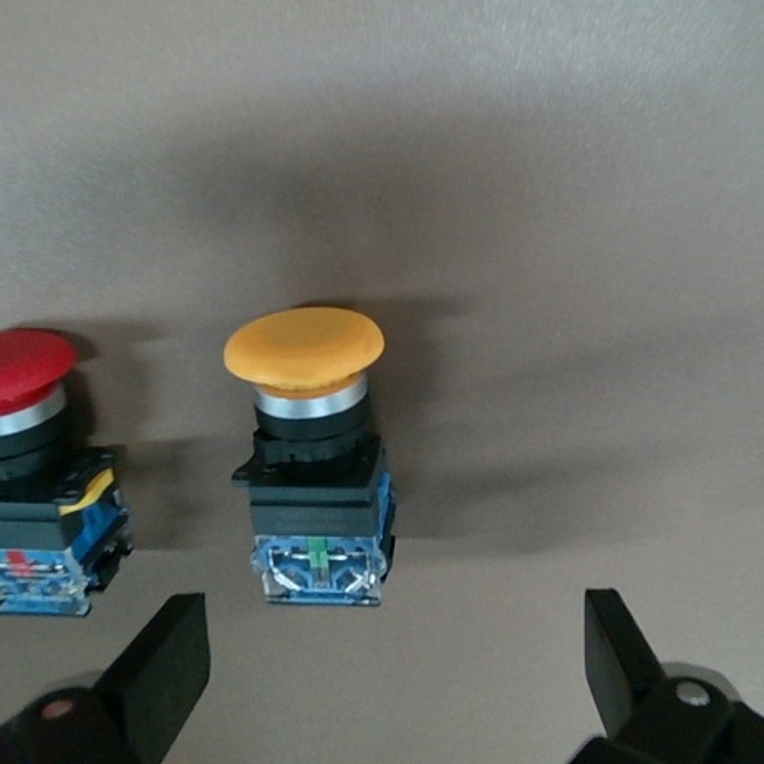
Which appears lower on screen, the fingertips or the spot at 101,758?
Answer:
the spot at 101,758
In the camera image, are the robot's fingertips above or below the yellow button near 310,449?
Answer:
below
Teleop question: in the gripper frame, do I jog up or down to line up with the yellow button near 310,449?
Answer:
up
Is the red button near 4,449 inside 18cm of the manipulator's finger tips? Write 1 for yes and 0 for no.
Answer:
1
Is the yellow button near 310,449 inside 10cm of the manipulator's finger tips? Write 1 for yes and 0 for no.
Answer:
1
